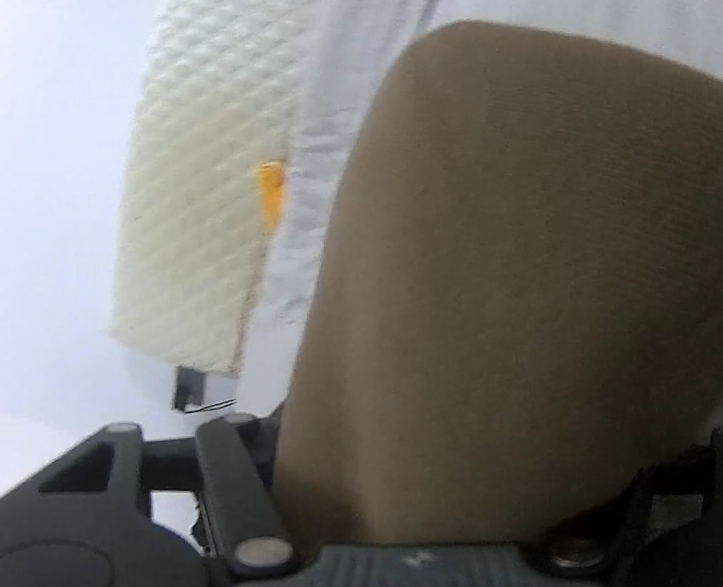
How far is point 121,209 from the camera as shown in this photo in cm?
110.3

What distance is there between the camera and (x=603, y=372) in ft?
0.193

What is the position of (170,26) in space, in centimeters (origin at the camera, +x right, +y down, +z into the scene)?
(-39.7, -52.5, 92.8)

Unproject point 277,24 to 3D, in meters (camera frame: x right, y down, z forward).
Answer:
(-0.174, -0.513, 0.928)

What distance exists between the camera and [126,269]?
1.171 m

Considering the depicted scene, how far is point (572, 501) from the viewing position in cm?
6.2

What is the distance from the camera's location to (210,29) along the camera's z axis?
0.931m

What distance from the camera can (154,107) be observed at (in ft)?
3.281

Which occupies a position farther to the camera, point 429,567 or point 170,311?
point 170,311

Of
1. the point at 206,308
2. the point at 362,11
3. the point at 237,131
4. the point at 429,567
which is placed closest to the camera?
the point at 429,567

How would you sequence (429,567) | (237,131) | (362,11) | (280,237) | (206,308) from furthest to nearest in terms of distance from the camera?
(206,308), (237,131), (280,237), (362,11), (429,567)

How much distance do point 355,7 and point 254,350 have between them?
2.180 ft

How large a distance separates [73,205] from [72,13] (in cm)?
45.4

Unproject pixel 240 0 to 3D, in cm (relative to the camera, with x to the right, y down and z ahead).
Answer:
(-24.9, -56.1, 90.5)

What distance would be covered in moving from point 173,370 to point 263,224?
0.531 m

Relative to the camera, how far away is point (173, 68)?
3.168ft

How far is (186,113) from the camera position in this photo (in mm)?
1006

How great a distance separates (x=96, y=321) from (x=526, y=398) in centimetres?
143.5

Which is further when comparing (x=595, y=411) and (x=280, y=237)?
(x=280, y=237)

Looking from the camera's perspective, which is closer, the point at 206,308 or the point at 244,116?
the point at 244,116

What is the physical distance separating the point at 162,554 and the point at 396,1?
2.294 feet

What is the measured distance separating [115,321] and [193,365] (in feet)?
0.751

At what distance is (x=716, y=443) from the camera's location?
0.245 ft
